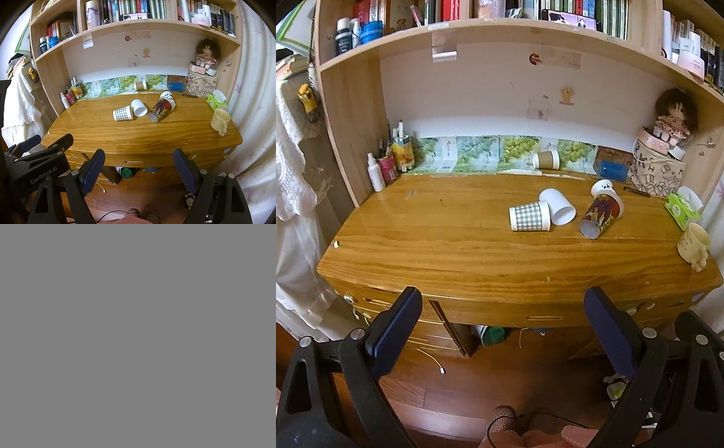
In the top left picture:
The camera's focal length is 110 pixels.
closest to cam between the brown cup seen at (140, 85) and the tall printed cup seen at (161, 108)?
the tall printed cup
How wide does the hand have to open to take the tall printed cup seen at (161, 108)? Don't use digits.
seven centimetres
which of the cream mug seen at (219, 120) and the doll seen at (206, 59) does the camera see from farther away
the doll
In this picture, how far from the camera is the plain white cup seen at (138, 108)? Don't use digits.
fifty centimetres
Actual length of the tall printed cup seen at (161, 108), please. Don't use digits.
thirteen centimetres
